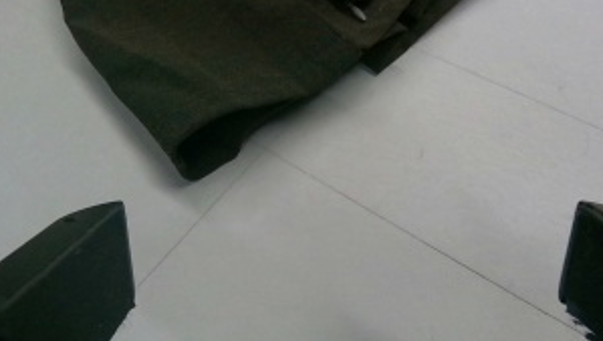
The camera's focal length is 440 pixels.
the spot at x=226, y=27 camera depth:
18.8 centimeters
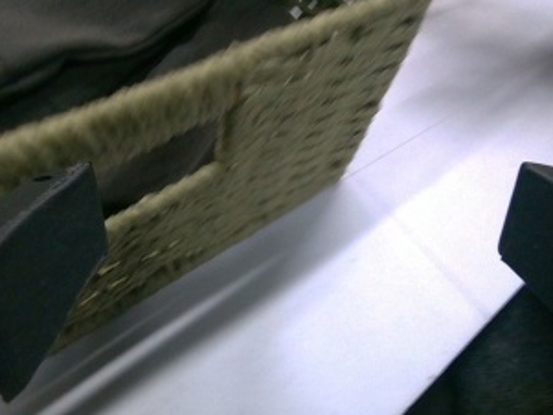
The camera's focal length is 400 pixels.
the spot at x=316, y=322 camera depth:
18.8 centimeters
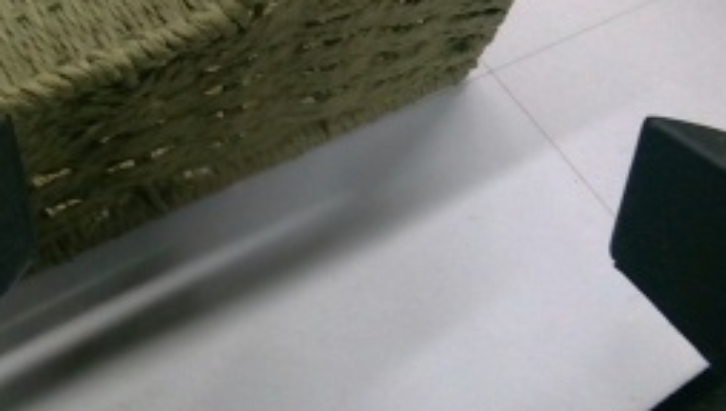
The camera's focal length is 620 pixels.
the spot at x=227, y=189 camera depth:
17.6 centimeters
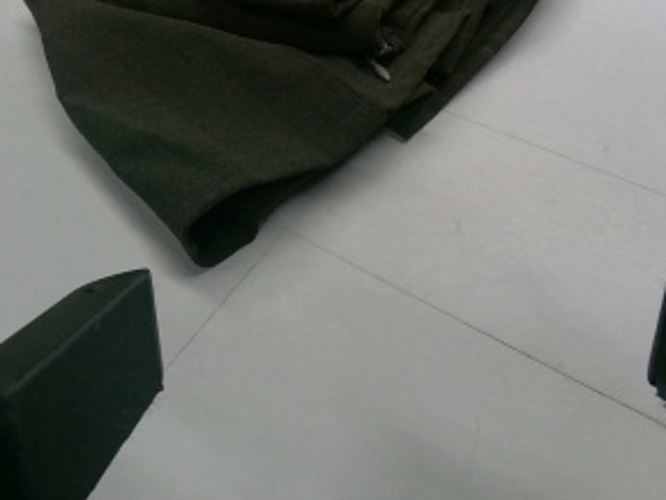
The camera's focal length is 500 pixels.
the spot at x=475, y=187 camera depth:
20.2 centimeters
